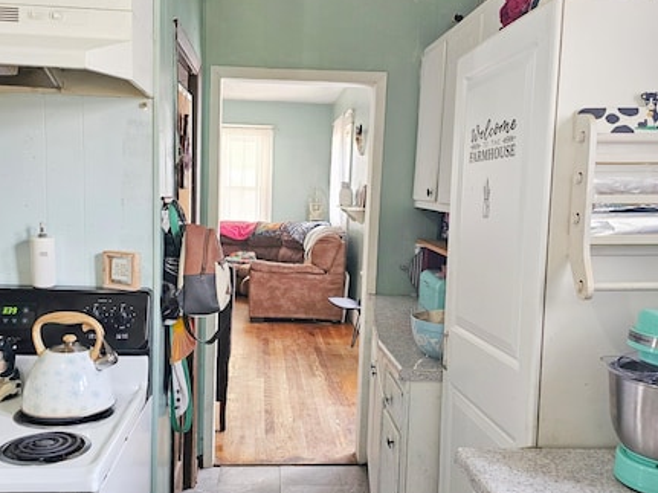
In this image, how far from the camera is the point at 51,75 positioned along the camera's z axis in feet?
5.63

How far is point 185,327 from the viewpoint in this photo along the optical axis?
2.25m

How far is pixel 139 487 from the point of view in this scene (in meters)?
1.73

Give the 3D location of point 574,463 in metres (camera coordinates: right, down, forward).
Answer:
(0.51, 0.45, 1.40)

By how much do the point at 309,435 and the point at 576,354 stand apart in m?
2.68

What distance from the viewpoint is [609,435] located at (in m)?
1.49

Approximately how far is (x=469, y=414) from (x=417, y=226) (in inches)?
69.2

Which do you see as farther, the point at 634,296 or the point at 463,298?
the point at 463,298

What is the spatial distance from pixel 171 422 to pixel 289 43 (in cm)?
196

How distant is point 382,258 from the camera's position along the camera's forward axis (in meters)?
3.49

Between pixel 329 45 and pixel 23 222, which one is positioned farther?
pixel 329 45

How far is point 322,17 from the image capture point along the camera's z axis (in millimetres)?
3322

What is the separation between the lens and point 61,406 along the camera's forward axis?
1.46m

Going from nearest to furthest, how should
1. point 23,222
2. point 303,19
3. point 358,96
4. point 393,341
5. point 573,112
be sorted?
point 573,112, point 23,222, point 393,341, point 303,19, point 358,96

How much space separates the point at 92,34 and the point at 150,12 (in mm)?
329

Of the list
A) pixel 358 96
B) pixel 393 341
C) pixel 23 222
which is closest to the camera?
pixel 23 222

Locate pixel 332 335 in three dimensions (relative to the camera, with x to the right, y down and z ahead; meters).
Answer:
(0.03, 0.86, 6.56)

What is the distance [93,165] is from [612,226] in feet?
4.23

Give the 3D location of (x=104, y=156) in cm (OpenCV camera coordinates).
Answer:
(-61, -24, 182)

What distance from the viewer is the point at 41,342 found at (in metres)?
1.63

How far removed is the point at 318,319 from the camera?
705cm

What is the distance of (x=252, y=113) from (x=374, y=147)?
20.0ft

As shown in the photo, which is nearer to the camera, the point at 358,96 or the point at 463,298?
the point at 463,298
